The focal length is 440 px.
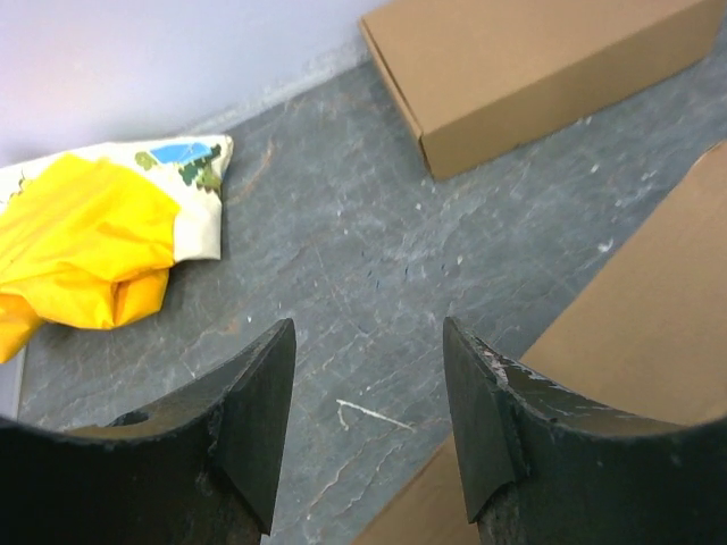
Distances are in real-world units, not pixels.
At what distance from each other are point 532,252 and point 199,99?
0.41 meters

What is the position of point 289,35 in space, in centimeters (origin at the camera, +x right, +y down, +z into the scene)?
(-8.9, -25.8, 48.1)

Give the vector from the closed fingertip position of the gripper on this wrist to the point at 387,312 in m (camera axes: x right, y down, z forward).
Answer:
(0.017, 0.015, 0.226)

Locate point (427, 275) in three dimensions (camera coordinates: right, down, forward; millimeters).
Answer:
(49, 3, 378)

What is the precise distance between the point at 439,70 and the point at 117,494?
0.40 metres

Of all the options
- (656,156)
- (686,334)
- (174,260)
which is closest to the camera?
(686,334)

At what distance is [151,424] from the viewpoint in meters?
0.07

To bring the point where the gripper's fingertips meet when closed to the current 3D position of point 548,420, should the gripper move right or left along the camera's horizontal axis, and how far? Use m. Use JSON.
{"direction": "right", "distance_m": 0.029}

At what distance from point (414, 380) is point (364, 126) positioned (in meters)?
0.28

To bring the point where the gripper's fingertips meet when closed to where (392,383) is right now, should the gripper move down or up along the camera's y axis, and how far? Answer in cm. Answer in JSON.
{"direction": "down", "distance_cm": 6.8}

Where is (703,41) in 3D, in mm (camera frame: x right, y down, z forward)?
(276, -191, 363)

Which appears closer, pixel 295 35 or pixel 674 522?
pixel 674 522

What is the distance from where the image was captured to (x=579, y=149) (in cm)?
38.2

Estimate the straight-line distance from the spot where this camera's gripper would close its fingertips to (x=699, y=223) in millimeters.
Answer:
127

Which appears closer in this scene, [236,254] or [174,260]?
[174,260]

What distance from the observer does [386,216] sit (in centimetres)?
41.7

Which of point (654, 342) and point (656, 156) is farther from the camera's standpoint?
point (656, 156)

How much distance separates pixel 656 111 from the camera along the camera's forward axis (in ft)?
1.23

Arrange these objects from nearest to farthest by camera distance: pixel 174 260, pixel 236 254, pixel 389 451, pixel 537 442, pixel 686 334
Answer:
1. pixel 537 442
2. pixel 686 334
3. pixel 389 451
4. pixel 174 260
5. pixel 236 254

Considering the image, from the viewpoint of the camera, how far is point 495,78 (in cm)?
36.3

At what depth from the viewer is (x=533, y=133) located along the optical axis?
0.39 m

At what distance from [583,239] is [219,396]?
33.2 cm

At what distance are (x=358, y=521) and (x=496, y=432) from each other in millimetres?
276

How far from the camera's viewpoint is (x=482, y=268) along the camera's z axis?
365 mm

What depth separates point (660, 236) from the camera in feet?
0.53

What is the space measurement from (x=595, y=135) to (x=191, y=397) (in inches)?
15.84

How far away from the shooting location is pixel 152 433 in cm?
6.3
